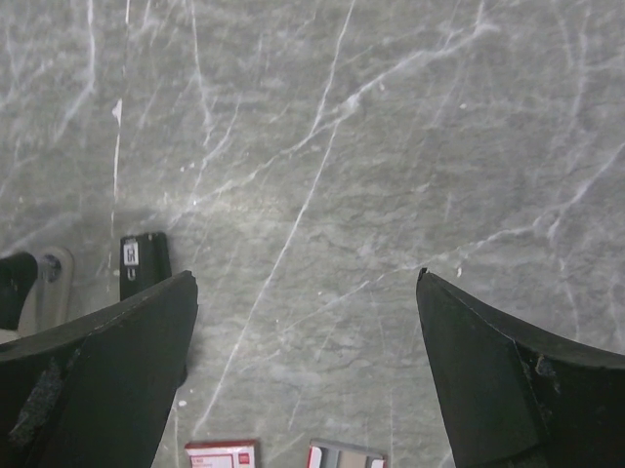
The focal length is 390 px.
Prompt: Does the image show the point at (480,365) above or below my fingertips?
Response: below

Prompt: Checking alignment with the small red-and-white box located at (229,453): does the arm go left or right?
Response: left

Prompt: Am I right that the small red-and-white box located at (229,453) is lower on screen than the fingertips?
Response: yes

